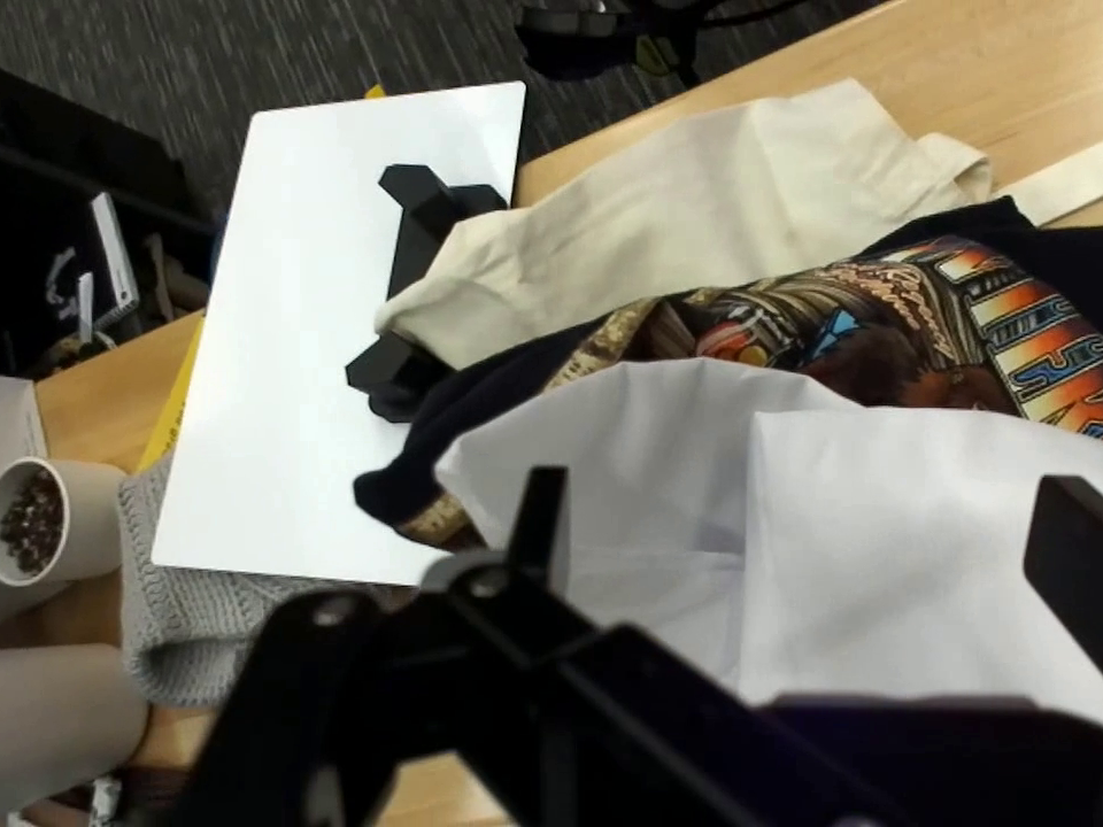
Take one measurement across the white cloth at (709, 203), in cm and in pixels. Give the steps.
Actual size ~ 26.2 cm
Endpoints: (401, 291), (945, 137)
Apparent size = sqrt((945 - 401)**2 + (291 - 137)**2) = 565 px
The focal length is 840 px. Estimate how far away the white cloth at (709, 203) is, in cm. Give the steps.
Depth = focal length * actual size / apparent size = 840 * 26.2 / 565 = 39.0 cm
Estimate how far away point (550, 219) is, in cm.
36.1
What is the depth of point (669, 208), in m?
0.373
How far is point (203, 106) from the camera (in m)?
1.997
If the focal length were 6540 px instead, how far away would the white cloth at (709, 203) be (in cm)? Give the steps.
Depth = focal length * actual size / apparent size = 6540 * 26.2 / 565 = 303.3 cm
